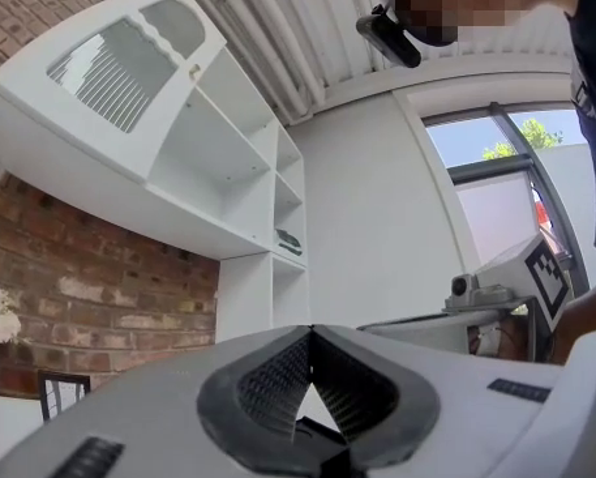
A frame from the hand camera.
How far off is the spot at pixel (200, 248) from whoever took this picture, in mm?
It's about 608 millimeters away.

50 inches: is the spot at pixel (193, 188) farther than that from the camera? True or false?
False.

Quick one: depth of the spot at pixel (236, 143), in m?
The spot at pixel (236, 143) sits about 0.615 meters away.

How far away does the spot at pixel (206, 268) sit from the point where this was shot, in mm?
Maybe 771 millimeters.

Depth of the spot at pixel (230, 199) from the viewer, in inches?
It's 31.2 inches away.

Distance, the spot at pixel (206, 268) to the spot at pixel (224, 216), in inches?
Straight line: 8.9 inches.

